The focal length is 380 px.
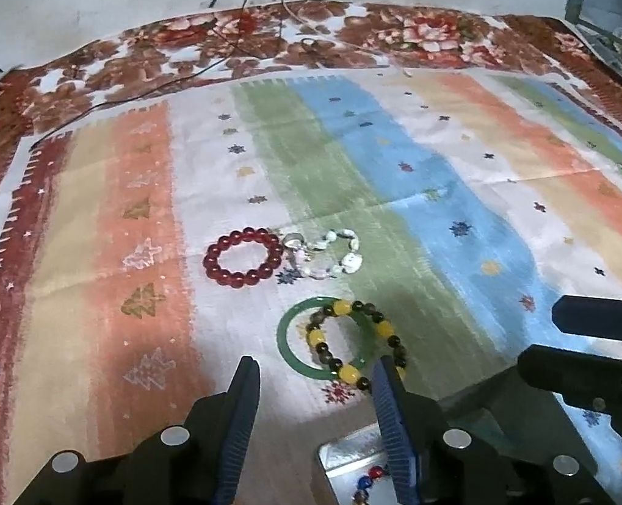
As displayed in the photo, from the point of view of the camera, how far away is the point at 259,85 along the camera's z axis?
2.119 feet

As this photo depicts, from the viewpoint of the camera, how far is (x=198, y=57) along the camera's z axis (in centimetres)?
75.5

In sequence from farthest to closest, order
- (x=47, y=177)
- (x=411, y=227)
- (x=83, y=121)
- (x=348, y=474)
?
(x=83, y=121) > (x=47, y=177) > (x=411, y=227) > (x=348, y=474)

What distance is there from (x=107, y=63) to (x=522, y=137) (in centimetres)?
92.8

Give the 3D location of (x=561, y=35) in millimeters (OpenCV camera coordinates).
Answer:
(852, -770, 916)

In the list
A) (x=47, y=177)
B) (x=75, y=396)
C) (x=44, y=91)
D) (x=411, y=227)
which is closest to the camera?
(x=75, y=396)

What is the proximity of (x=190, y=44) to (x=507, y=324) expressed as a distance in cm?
91.6

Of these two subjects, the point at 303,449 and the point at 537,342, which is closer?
the point at 303,449

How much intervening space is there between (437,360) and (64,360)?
313 millimetres

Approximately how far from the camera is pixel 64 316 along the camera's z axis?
0.29 metres

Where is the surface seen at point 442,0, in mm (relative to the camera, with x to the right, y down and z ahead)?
(429, -846, 989)

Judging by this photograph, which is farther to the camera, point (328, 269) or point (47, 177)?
point (47, 177)

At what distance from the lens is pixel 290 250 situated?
35.7cm

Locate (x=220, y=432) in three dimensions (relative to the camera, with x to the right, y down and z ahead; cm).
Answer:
(-2.2, 4.2, 8.0)

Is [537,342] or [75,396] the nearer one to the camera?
[75,396]

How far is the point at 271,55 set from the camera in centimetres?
78.2

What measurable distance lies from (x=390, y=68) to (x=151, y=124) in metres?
0.52

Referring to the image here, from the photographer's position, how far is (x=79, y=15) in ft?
2.49

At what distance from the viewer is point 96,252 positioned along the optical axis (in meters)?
0.35

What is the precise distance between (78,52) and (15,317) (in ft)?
2.89

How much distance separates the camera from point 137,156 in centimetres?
48.5

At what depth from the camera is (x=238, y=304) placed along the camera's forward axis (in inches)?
12.24

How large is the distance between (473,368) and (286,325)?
15.5 centimetres
